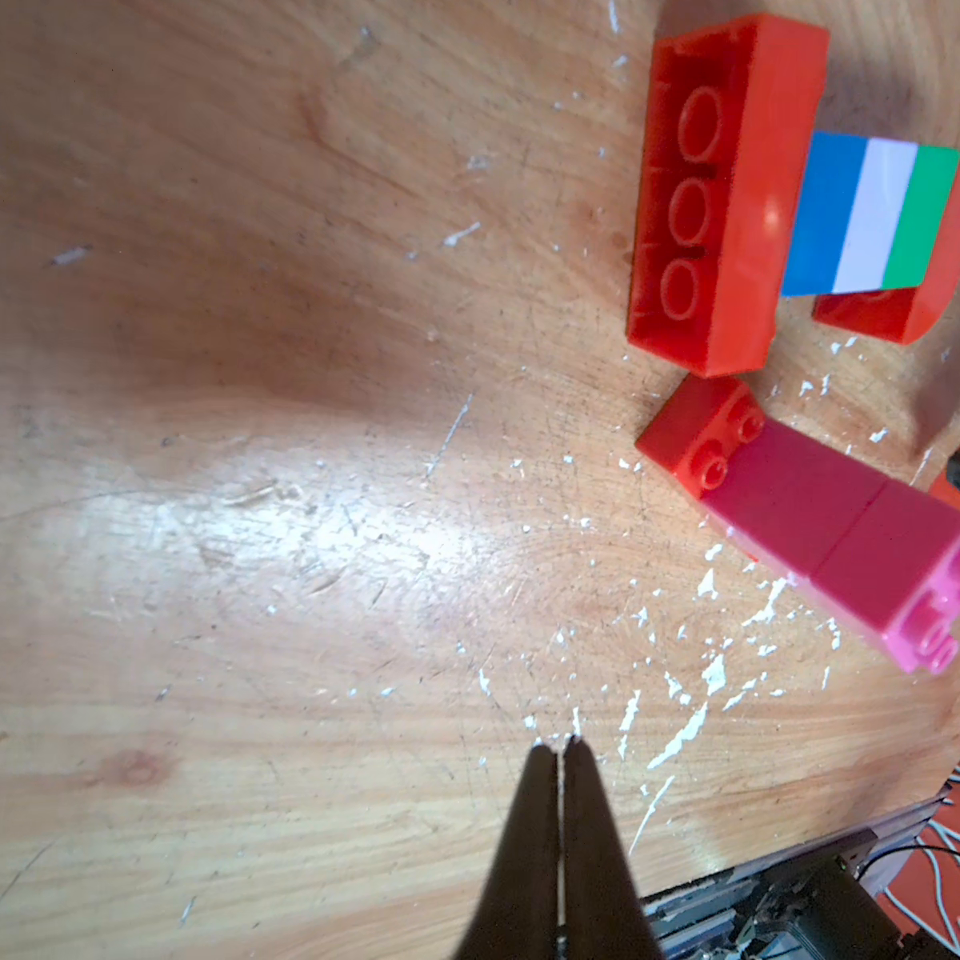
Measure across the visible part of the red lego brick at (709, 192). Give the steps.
True span ≈ 3.5 cm
Endpoints: (640, 185), (796, 201)
Span in the image = sqrt((796 - 640)^2 + (201 - 185)^2) = 157 px
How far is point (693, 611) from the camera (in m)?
0.212
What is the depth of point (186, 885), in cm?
14.5
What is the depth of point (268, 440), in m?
0.110
